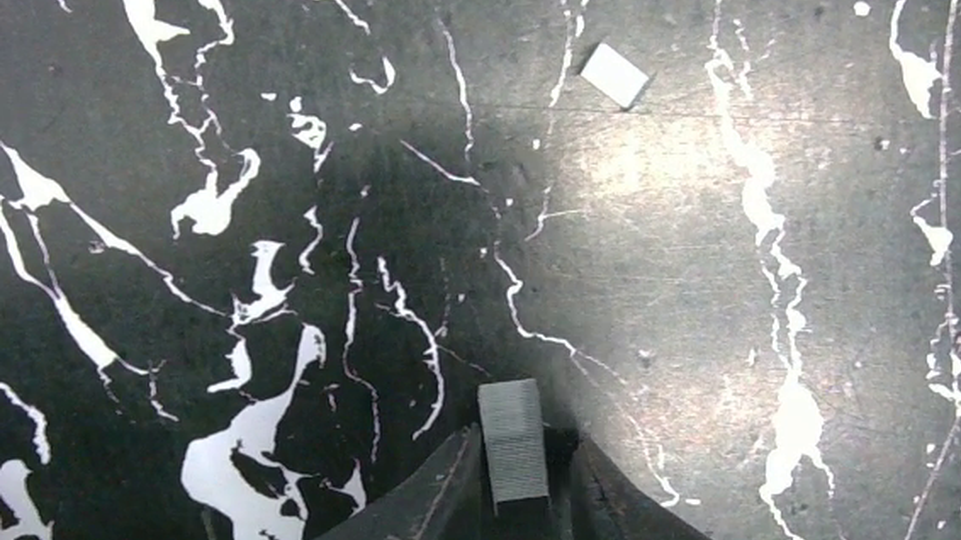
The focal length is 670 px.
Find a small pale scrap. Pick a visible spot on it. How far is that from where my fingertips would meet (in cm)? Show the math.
Where the fingertips would meet: pixel (522, 450), depth ≈ 14.9 cm
Small pale scrap: pixel (608, 72), depth ≈ 13.4 cm
Forward = object depth - fingertip depth = 13.4 - 14.9 = -1.5 cm
Right of the fingertips ≈ 1.8 cm
Down from the fingertips ≈ -7.8 cm
Total distance = √(forward² + right² + down²) = √((-1.5)² + 1.8² + (-7.8)²) = 8.1 cm
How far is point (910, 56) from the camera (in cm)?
13.6
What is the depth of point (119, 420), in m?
0.15
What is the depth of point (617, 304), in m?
0.14
